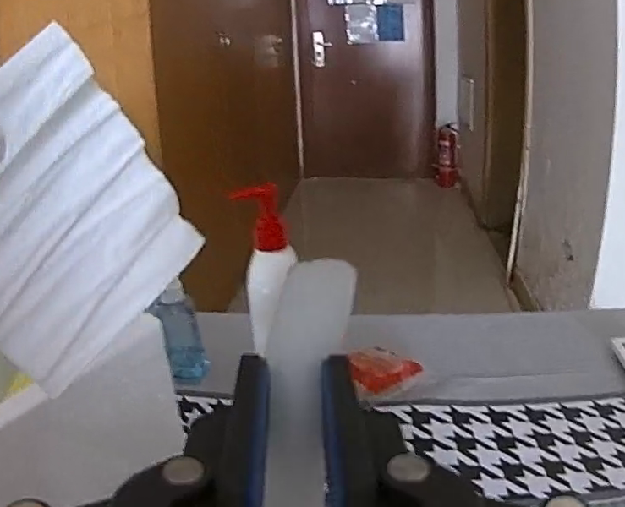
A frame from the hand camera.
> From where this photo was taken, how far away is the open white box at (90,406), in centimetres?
25.7 centimetres.
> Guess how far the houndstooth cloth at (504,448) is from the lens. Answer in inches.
15.7 inches.
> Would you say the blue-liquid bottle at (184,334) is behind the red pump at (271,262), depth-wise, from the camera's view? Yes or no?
Yes.
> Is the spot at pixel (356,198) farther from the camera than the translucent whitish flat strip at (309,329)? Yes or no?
Yes.
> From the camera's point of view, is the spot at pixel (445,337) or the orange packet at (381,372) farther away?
The spot at pixel (445,337).
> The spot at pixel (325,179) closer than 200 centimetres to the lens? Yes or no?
No.
